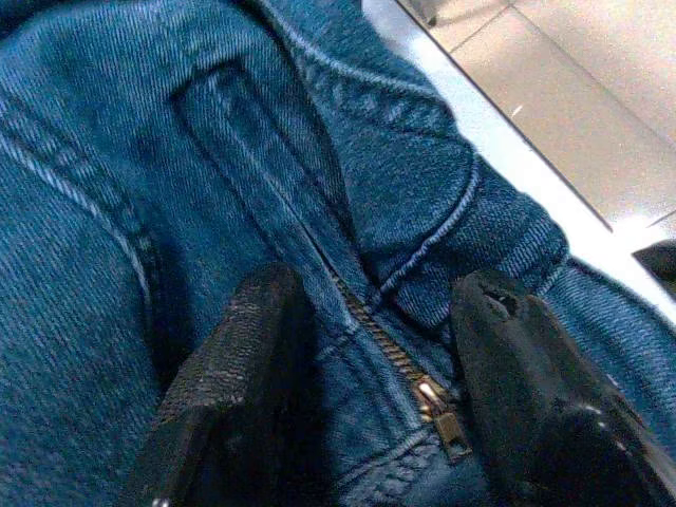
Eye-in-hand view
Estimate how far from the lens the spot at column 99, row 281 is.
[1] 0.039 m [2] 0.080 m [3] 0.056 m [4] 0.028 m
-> 2
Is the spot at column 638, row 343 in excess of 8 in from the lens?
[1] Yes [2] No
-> 2
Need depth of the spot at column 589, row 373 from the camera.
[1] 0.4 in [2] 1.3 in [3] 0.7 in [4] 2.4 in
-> 4
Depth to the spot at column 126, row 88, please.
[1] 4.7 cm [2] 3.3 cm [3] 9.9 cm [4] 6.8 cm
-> 3
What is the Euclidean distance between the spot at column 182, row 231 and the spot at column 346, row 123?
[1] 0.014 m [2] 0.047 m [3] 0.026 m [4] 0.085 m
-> 2
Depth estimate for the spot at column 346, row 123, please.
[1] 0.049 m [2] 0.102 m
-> 2
